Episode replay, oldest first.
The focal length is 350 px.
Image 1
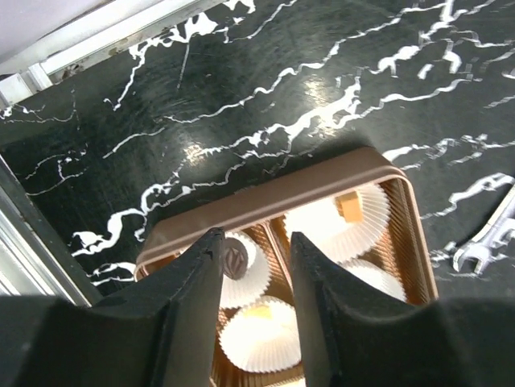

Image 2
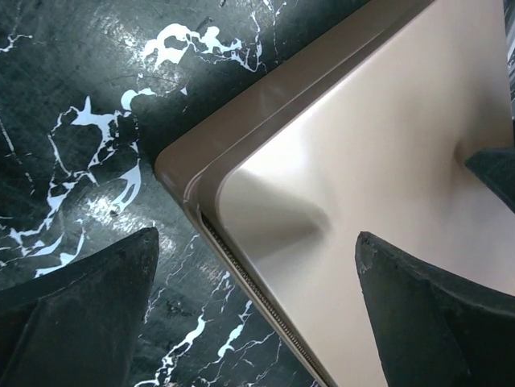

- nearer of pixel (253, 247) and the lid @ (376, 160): pixel (253, 247)
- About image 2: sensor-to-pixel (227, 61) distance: 18.8 cm
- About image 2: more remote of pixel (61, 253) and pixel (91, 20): pixel (61, 253)
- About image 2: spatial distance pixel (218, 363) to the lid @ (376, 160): 19.3 cm
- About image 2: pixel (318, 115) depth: 14.4 cm
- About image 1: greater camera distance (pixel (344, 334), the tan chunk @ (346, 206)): the tan chunk @ (346, 206)
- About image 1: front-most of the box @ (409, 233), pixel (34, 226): the box @ (409, 233)
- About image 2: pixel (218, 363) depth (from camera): 26.1 cm
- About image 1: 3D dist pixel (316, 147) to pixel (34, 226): 24.3 cm
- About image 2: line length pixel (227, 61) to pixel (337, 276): 12.7 cm
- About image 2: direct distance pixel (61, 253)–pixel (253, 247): 10.6 cm
